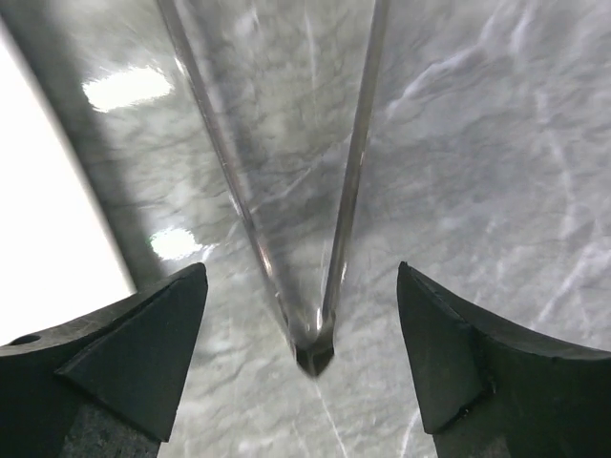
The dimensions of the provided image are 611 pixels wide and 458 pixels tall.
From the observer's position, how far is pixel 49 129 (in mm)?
143

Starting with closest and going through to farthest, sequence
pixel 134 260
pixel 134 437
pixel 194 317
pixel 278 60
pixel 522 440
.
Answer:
pixel 522 440, pixel 134 437, pixel 194 317, pixel 278 60, pixel 134 260

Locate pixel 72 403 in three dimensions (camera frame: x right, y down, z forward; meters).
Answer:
(-0.044, 0.033, 0.069)

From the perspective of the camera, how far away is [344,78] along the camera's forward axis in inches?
6.52

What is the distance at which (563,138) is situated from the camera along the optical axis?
189 mm

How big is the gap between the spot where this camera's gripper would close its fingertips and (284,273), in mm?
47

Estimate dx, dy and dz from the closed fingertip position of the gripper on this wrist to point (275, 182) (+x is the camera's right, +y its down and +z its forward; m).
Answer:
(-0.012, -0.039, 0.029)

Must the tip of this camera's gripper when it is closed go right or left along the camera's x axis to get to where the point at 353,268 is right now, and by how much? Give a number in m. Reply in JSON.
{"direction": "right", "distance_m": 0.027}

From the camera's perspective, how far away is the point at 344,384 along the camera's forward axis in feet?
0.740

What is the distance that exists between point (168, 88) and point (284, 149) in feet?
0.181

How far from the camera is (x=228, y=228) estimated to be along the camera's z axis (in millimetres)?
183

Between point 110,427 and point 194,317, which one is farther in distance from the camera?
point 194,317

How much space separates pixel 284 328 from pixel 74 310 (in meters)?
0.102

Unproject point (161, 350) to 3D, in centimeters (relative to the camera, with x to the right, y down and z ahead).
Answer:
(-4.3, 3.5, 10.7)

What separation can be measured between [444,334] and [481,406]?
0.073ft

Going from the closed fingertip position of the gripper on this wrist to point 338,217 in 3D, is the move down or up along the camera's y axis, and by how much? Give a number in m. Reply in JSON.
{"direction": "up", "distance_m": 0.023}

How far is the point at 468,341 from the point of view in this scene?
0.259ft

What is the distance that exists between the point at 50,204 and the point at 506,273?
230 millimetres

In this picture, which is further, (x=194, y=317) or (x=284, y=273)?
(x=284, y=273)

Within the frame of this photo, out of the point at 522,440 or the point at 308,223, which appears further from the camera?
the point at 308,223

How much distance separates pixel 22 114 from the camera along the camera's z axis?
0.141 m

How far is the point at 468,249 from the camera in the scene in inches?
8.02

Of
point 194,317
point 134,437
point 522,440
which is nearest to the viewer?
point 522,440

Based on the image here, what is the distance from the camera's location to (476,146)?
0.184m

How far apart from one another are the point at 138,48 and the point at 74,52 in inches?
0.98

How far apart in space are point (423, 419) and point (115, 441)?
8.5 cm

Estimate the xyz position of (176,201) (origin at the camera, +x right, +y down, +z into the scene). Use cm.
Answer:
(-6.4, -1.2, 17.5)
